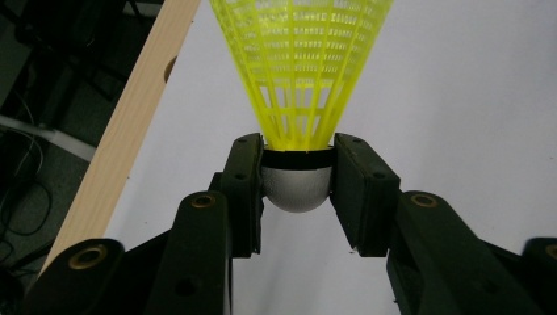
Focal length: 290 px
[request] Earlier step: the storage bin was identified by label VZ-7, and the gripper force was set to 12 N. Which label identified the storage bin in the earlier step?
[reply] The storage bin was identified by label VZ-7.
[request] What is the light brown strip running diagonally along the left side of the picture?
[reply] It is a wooden edge bordering the white surface.
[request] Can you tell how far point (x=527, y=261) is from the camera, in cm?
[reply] 5.9 cm
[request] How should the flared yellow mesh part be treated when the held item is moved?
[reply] Gently, without crushing or bending it
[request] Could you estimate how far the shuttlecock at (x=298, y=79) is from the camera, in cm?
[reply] 7.4 cm
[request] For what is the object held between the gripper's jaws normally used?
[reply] Playing badminton
